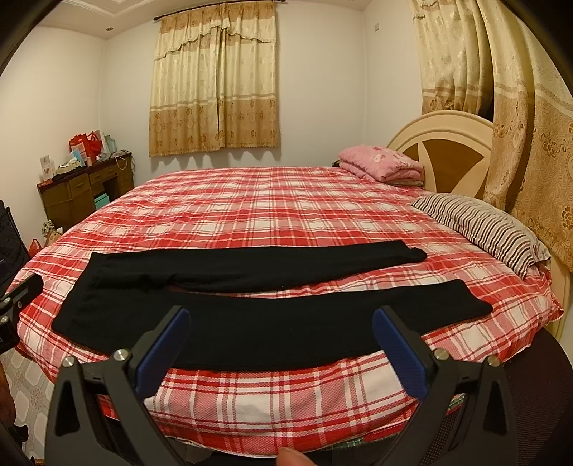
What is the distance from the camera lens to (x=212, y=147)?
6.933 ft

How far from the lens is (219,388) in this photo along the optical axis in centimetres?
23.5

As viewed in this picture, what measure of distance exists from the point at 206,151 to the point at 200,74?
3.055 ft

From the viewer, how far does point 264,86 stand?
1865 mm

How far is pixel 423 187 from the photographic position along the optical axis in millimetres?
1206

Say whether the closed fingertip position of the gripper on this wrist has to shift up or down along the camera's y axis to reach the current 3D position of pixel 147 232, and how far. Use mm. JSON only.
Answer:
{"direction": "up", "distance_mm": 78}

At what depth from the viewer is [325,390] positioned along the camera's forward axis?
0.217 meters

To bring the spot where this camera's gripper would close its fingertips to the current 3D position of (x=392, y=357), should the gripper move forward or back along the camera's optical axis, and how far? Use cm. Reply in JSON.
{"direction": "back", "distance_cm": 4.3}

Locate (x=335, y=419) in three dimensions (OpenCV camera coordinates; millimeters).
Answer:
(65, 201, 189)

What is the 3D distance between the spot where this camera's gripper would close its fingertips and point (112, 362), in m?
0.098

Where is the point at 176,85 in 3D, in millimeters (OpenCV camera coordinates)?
(-1145, -1777, 1764)

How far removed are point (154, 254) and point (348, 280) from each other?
1.439ft

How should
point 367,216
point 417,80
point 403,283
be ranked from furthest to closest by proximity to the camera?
point 417,80 → point 367,216 → point 403,283

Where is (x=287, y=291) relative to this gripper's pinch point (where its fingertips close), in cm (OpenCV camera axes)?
(1.4, 4.7, 25.6)

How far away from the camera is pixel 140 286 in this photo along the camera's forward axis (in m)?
0.362

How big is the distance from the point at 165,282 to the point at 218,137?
6.924 feet

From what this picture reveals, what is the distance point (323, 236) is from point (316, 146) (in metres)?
2.000

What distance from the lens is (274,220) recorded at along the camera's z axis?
65.8 cm

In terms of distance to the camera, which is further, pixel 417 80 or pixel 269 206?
pixel 417 80

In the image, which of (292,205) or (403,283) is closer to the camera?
(403,283)

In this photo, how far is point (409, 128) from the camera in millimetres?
1266

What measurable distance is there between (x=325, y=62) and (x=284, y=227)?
2312 millimetres

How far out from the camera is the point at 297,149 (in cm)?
226.6

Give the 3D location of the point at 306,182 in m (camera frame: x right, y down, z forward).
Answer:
(0.138, -0.321, 1.098)

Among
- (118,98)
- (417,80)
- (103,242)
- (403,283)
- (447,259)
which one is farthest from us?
(118,98)

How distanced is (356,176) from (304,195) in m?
0.628

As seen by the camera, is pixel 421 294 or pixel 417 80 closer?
pixel 421 294
